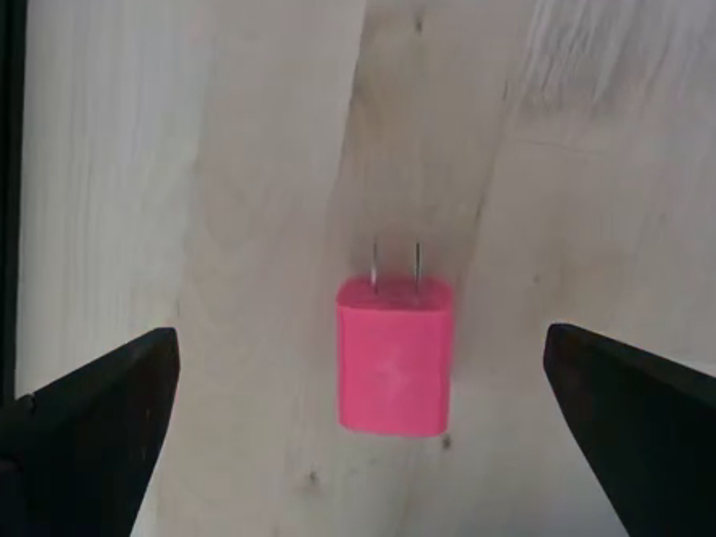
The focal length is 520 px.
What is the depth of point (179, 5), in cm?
15.8
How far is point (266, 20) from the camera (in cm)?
15.5
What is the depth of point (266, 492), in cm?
19.7
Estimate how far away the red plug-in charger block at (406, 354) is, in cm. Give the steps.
Real span ≈ 3.1 cm
Edge pixels: (339, 354), (450, 354)
Span in pixels = 450 − 339 = 111 px
Distance = focal length × real span ÷ span in pixels = 520 × 3.1 ÷ 111 = 14.5 cm
